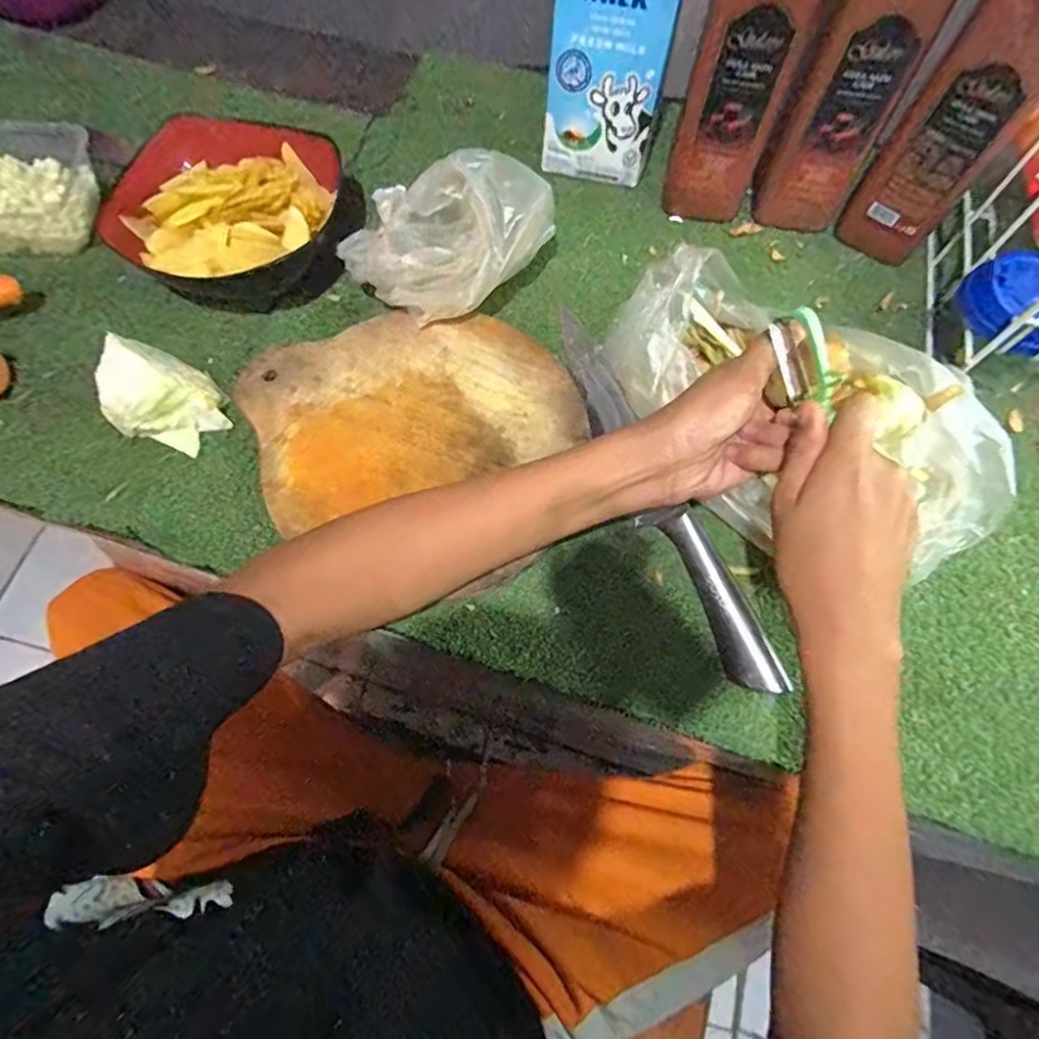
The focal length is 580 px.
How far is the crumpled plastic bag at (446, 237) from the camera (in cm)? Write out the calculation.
Opposite edges: (373, 294), (527, 166)
Physical size ~ 15.8 cm
Size in the image = sqrt((527 - 373)**2 + (294 - 166)**2) = 200 px
Depth = focal length * physical size / size in the image = 580 * 15.8 / 200 = 45.8 cm
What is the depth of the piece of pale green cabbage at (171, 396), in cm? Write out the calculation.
Opposite edges: (94, 377), (232, 422)
Physical size ~ 10.8 cm
Size in the image = sqrt((232 - 94)**2 + (422 - 377)**2) = 145 px
Depth = focal length * physical size / size in the image = 580 * 10.8 / 145 = 43.2 cm
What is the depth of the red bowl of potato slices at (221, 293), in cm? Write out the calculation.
Opposite edges: (96, 217), (355, 216)
Physical size ~ 22.1 cm
Size in the image = sqrt((355 - 96)**2 + (217 - 216)**2) = 259 px
Depth = focal length * physical size / size in the image = 580 * 22.1 / 259 = 49.5 cm
